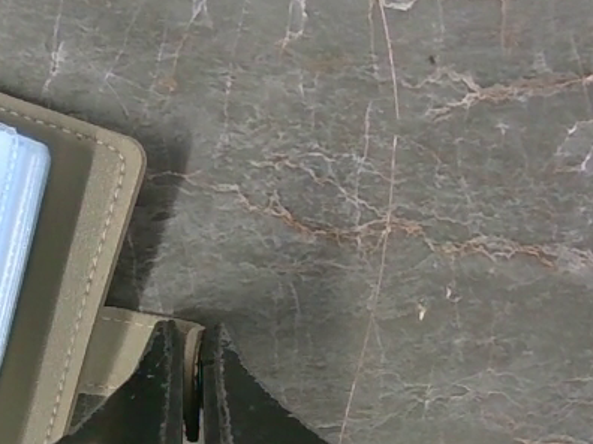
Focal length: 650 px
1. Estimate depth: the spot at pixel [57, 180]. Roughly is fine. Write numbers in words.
Six inches
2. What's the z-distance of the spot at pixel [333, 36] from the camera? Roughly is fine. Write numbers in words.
Six inches
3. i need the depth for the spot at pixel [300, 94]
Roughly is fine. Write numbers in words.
Six inches
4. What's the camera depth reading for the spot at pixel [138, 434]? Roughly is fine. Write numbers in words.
Three inches
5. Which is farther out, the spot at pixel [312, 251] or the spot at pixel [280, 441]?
The spot at pixel [312, 251]
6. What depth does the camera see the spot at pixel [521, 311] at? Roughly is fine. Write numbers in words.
Six inches
